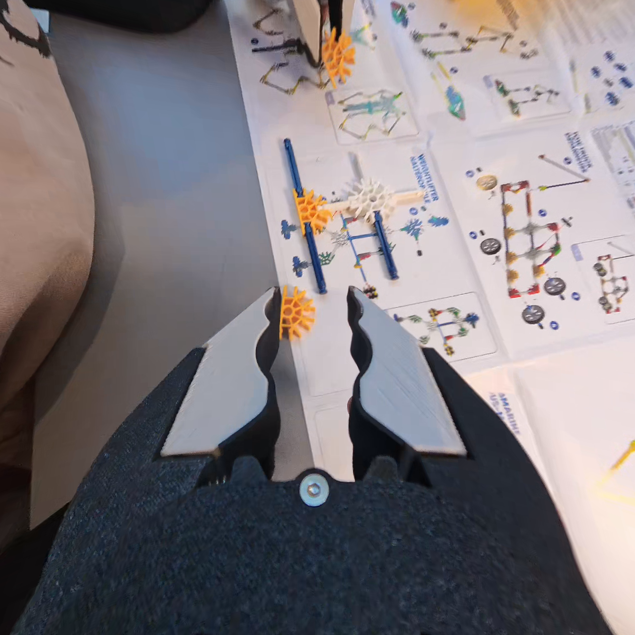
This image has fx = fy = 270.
line length the orange connector seen at (295, 312) to the instruction sheet seen at (453, 213): 5.8 inches
line length pixel (528, 208) to pixel (360, 285): 6.1 inches
line length pixel (107, 130) to pixel (116, 14): 4.2 inches
line length pixel (195, 302) to pixel (367, 249): 5.1 inches
lens-to-pixel (116, 14) distance: 8.8 inches
pixel (528, 208) depth from viewpoint: 8.4 inches
the instruction sheet seen at (453, 213) depth: 8.2 inches
the orange connector seen at (295, 312) z-depth: 7.2 inches
